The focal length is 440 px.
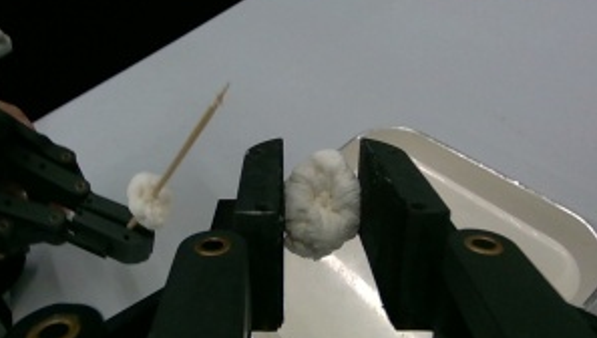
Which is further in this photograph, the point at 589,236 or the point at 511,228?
the point at 511,228

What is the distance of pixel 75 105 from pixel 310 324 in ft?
1.297

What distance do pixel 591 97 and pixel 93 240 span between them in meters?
0.299

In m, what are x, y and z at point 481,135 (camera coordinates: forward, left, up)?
(0.276, -0.114, 0.021)

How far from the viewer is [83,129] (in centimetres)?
43.6

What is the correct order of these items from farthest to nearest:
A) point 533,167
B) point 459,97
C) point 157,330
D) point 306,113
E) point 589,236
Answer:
point 306,113 > point 459,97 > point 533,167 > point 589,236 > point 157,330

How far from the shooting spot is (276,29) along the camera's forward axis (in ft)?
1.522

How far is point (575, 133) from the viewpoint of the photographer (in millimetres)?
256

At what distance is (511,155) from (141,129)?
12.17 inches

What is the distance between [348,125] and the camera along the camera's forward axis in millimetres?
320

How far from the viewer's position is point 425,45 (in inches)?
14.23

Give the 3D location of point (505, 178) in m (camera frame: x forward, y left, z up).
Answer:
(0.227, -0.106, -0.004)

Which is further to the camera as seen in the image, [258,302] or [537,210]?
[537,210]

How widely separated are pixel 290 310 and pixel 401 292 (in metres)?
0.165

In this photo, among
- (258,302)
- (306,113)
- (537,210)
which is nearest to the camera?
(258,302)

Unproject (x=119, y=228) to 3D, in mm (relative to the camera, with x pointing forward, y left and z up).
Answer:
(224, 93, -31)

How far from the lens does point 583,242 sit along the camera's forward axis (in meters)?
0.199

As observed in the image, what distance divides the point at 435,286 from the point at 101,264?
0.278 meters

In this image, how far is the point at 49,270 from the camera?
310 mm

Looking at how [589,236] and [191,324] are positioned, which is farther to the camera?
[589,236]

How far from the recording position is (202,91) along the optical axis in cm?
41.8

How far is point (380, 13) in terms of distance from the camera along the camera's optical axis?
42.1 centimetres

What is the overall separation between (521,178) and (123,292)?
247mm
